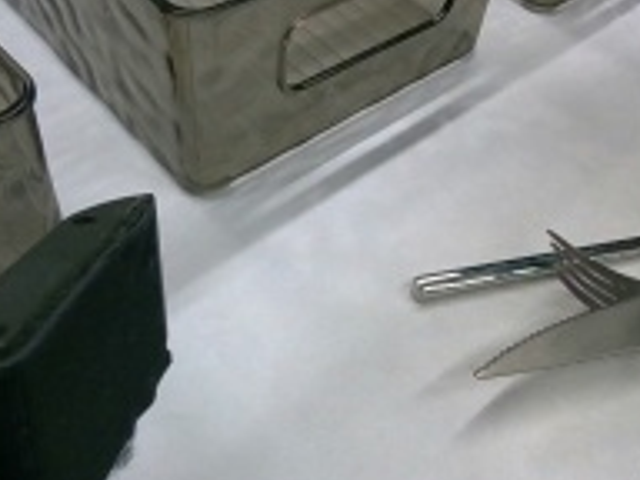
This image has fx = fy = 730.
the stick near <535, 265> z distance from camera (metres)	0.24
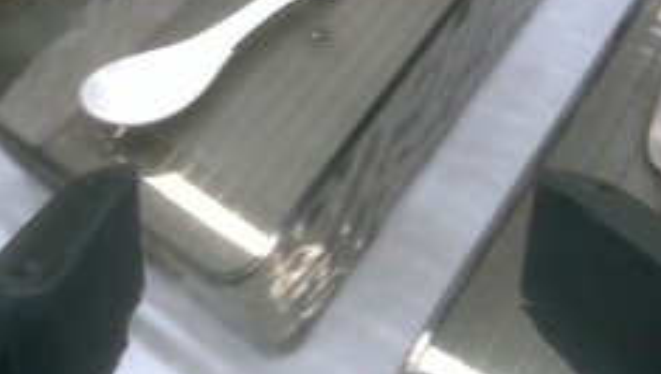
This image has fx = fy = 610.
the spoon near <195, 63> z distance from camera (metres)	0.26
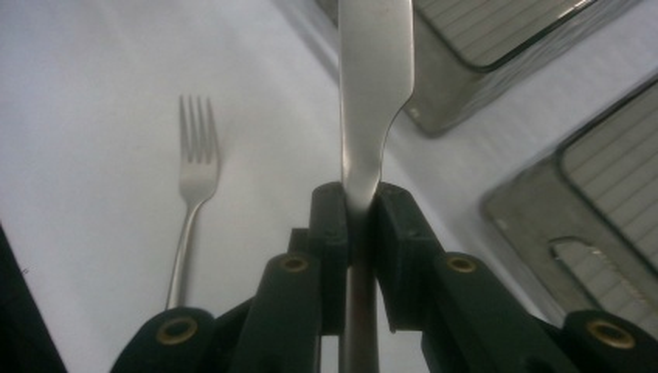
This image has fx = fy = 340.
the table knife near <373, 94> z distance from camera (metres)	0.08
